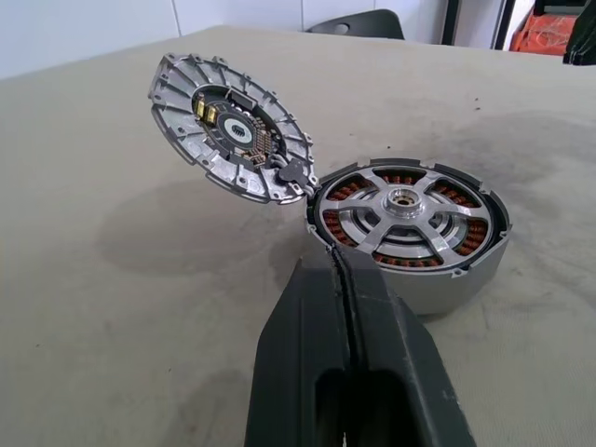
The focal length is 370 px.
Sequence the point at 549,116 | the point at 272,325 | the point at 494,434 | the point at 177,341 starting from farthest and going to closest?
the point at 549,116 → the point at 177,341 → the point at 494,434 → the point at 272,325

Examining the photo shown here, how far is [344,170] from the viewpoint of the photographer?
198 millimetres

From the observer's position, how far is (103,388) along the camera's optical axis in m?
0.142

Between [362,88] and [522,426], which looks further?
[362,88]

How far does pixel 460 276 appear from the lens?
13.9cm

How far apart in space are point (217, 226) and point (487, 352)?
15.4 centimetres

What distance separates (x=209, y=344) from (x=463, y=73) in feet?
1.430

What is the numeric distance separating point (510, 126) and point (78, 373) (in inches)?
13.84

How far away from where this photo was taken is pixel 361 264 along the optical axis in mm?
80

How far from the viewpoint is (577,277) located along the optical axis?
0.170 m

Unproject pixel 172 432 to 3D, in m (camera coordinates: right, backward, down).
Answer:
(-0.043, -0.127, 0.073)

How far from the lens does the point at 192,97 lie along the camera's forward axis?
6.39 inches

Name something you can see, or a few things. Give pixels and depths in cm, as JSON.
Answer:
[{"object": "spoked rotor", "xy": [403, 215], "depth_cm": 16.4}]

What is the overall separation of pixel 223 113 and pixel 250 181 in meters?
0.037

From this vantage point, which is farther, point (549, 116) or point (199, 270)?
point (549, 116)

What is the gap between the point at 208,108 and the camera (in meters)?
0.167

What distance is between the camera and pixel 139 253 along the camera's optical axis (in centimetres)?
20.6

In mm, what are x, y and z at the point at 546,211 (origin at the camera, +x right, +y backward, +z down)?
(148, -214, -8)
